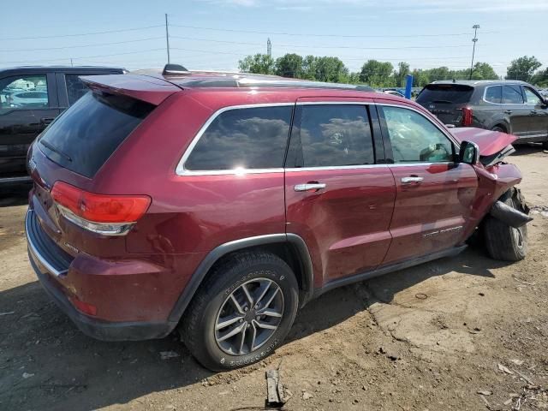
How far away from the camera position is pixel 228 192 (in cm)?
254

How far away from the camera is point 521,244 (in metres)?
4.79

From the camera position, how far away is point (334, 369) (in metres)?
3.00

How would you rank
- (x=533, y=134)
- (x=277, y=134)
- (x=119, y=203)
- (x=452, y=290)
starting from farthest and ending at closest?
(x=533, y=134) > (x=452, y=290) > (x=277, y=134) > (x=119, y=203)

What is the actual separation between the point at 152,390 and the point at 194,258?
0.93m

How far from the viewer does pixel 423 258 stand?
13.2ft

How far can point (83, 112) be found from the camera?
293 centimetres

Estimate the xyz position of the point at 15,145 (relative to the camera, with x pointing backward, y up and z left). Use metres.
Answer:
(-6.21, 0.83, 3.59)

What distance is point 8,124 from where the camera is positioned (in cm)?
617

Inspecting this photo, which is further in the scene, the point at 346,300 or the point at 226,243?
the point at 346,300

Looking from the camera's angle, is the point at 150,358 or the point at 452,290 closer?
the point at 150,358

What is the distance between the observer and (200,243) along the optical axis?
8.13 feet

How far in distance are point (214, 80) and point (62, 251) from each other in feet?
4.52

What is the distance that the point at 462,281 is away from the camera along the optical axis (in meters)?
4.35

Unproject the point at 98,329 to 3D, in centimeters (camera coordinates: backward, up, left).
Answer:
(-244, -68, 96)

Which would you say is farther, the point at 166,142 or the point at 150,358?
the point at 150,358

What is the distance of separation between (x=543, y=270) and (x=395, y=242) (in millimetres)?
2087

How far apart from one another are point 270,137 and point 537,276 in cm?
334

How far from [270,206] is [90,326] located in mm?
1208

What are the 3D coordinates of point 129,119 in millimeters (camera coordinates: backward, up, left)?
(-2557, 493, 826)

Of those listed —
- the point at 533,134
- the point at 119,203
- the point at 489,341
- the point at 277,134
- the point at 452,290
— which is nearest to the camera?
the point at 119,203

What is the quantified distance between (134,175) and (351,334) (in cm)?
204

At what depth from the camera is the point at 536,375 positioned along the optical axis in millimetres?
3012
